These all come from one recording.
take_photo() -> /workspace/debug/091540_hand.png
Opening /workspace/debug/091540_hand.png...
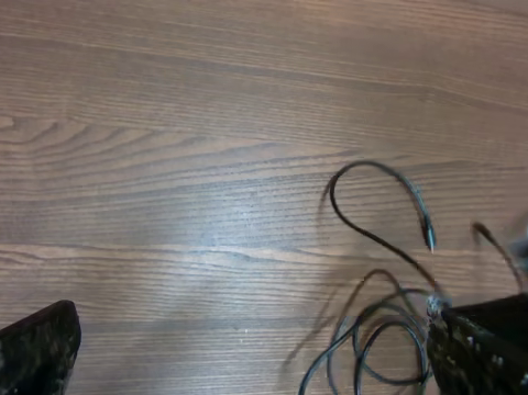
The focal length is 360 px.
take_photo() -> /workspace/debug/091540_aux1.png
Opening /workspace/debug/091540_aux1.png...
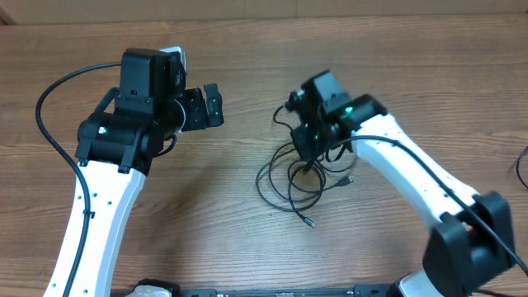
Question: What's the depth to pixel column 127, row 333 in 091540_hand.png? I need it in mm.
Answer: 333mm.

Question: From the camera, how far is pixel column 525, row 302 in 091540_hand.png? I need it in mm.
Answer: 243mm.

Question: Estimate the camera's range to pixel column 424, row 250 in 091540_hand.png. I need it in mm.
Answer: 435mm.

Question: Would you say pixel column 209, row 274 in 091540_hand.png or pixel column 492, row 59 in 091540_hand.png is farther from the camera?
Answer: Pixel column 492, row 59 in 091540_hand.png.

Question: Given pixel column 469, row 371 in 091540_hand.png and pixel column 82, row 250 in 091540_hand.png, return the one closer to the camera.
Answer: Pixel column 469, row 371 in 091540_hand.png.

